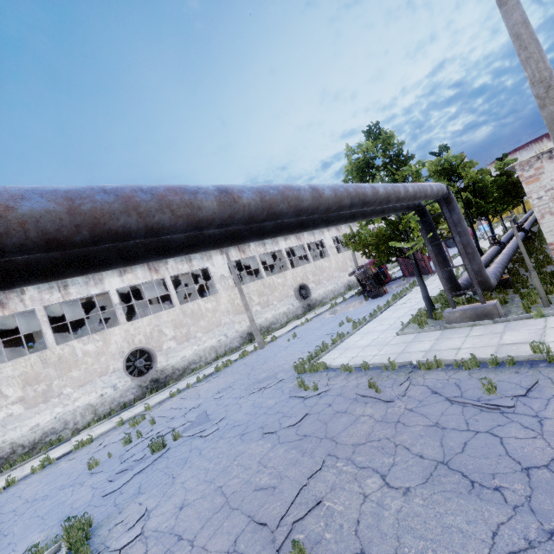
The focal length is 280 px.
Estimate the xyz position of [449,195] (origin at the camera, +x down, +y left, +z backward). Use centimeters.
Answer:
(-299, -631, -1012)

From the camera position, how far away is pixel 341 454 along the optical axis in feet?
19.5

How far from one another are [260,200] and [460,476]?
529cm

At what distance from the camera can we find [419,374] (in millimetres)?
8109

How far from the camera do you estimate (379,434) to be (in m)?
6.11

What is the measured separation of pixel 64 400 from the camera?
653 inches

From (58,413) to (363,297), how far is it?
2454 cm

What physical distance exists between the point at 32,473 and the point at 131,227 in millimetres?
16222

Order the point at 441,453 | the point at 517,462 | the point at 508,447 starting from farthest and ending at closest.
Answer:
the point at 441,453 > the point at 508,447 > the point at 517,462

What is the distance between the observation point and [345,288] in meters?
37.7

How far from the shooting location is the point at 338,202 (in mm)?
5254

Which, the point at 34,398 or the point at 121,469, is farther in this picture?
the point at 34,398

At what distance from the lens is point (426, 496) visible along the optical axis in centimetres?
427

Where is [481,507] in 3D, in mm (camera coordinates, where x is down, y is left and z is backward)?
(3170, -2813, -3807)

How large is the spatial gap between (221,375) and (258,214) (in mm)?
15816

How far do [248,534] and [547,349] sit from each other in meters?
7.59

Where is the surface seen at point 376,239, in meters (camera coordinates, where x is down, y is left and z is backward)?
(-1.75, -4.60, -12.86)

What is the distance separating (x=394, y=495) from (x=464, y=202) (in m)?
24.5

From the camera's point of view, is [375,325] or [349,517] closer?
[349,517]

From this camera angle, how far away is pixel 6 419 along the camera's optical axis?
48.9 feet

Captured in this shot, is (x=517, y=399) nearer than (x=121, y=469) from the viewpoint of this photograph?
Yes

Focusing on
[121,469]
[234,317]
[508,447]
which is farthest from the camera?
[234,317]

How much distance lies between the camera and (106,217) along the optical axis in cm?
253
